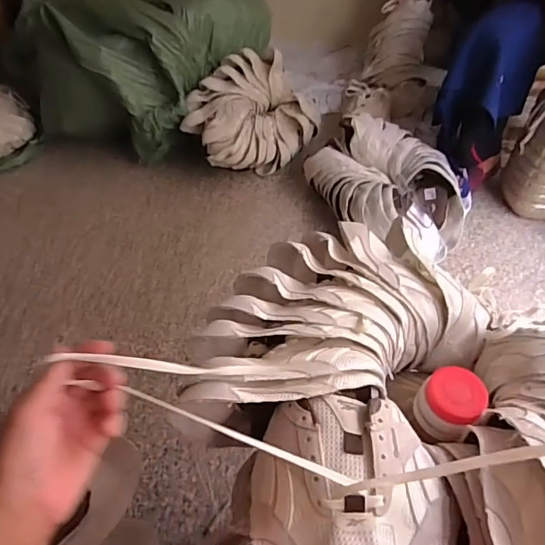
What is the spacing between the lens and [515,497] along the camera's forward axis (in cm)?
37.4

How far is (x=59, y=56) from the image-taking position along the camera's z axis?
128.5cm

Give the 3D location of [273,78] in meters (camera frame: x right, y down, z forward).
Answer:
(0.003, -0.567, 1.395)

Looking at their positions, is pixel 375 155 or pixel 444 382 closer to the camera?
pixel 444 382

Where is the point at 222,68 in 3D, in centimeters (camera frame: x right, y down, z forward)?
(-14.1, -57.0, 133.9)

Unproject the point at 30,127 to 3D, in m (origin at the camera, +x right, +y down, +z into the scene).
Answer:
(-0.717, -0.429, 1.416)

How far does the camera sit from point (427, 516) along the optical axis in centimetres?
37.6

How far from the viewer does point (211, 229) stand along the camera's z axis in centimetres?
124.8

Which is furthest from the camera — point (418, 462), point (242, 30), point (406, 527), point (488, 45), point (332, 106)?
point (332, 106)

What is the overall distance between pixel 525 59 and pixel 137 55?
0.97m

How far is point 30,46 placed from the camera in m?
1.41

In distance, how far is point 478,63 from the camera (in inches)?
43.21

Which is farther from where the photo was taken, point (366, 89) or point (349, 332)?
point (366, 89)

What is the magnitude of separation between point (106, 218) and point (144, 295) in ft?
0.98

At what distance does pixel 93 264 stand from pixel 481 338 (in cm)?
88.8

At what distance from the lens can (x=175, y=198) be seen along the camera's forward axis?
1336mm

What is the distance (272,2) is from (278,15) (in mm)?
51

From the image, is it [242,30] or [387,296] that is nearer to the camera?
[387,296]

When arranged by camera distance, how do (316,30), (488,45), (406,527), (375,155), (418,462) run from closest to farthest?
(406,527), (418,462), (488,45), (375,155), (316,30)

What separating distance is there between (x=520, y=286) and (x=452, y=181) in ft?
0.98

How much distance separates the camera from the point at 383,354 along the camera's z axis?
0.53 metres

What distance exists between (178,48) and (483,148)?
84.6 centimetres

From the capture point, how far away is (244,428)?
54.3cm
